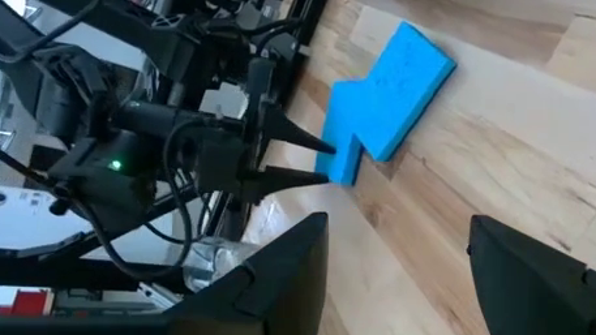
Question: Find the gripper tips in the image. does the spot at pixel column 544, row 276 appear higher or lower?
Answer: Lower.

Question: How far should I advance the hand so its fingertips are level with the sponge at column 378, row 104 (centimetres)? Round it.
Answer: 27 centimetres.

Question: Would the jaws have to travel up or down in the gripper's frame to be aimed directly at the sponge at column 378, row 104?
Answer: Down.

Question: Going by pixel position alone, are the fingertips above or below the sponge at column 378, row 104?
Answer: Below.

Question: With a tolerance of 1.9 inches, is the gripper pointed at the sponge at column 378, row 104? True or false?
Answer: True.

